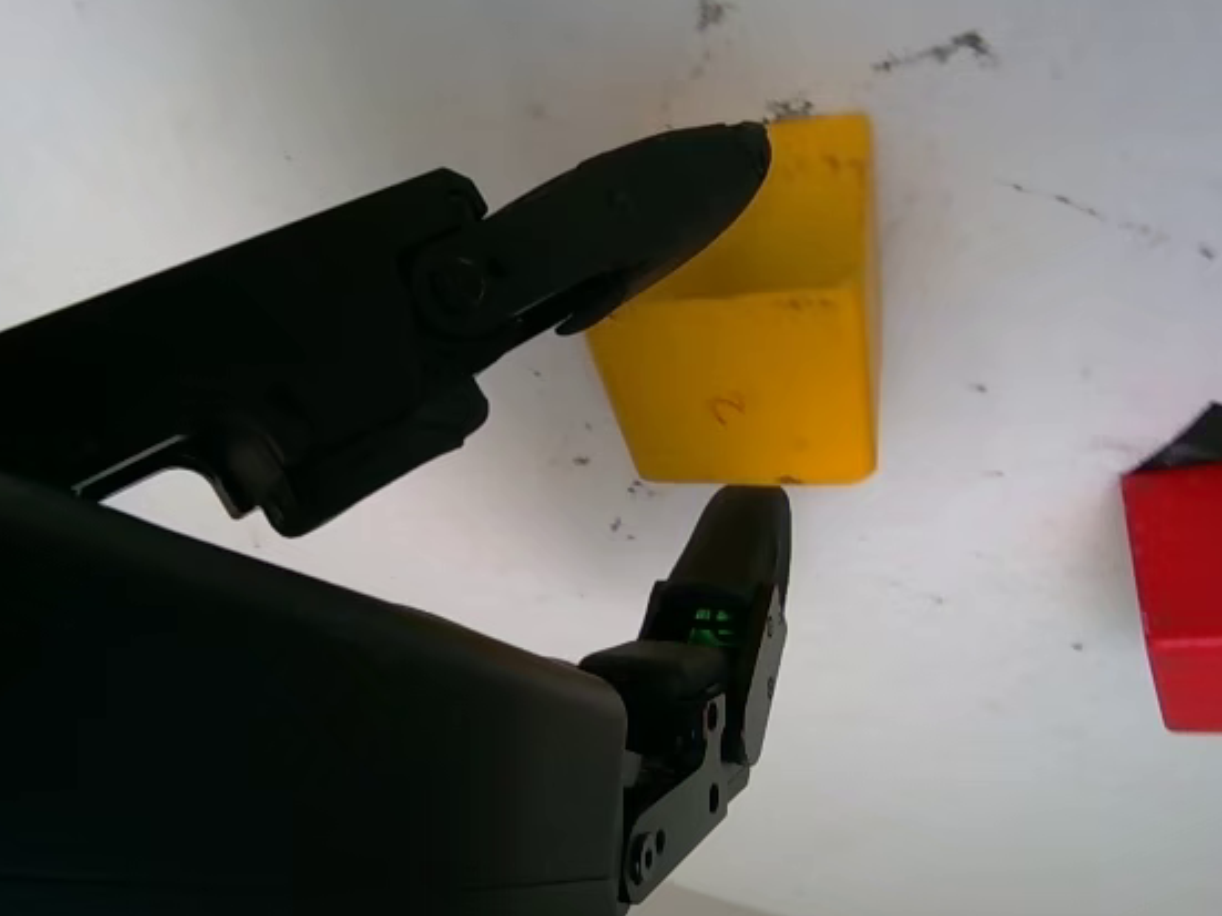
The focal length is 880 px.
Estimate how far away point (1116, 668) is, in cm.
27.7
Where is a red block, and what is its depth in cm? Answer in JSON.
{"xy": [1185, 593], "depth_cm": 18.3}
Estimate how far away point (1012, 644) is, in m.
0.282
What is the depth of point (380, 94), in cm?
17.8
